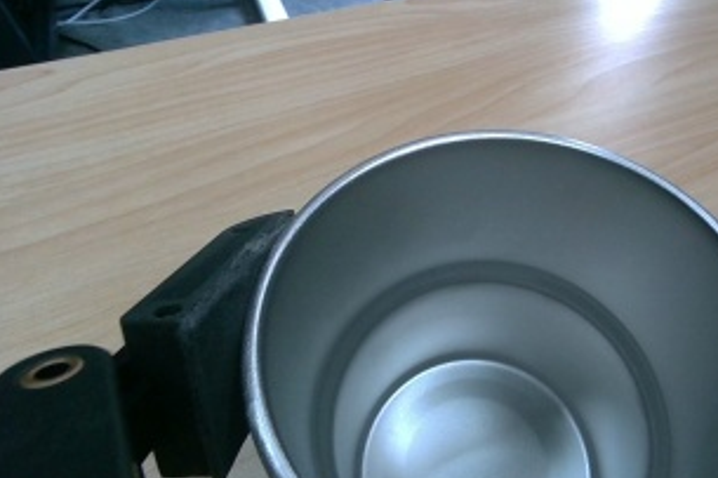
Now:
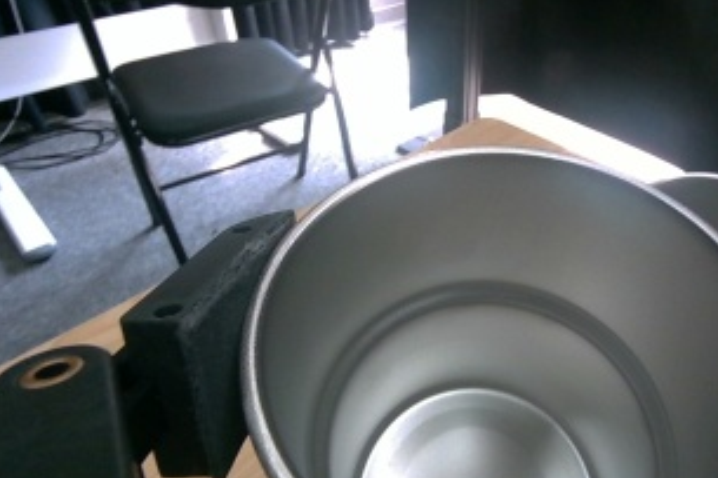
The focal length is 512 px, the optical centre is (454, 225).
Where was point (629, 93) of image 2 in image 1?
out of view
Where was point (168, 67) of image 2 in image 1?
out of view
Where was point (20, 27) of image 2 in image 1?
out of view
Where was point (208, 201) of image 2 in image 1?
hidden
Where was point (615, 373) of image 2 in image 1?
moved
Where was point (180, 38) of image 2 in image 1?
out of view
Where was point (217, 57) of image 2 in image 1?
out of view
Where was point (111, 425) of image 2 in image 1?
on the gripper
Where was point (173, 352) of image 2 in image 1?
on the gripper
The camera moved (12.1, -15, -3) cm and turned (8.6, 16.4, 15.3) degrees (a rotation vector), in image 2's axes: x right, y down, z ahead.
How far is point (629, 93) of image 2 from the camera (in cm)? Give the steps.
Same point in image 1: out of view, so can't triangulate
Depth by eye ≈ 141.6 cm
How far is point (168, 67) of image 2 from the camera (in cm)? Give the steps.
Same point in image 1: out of view, so can't triangulate
Depth by eye ≈ 109.2 cm
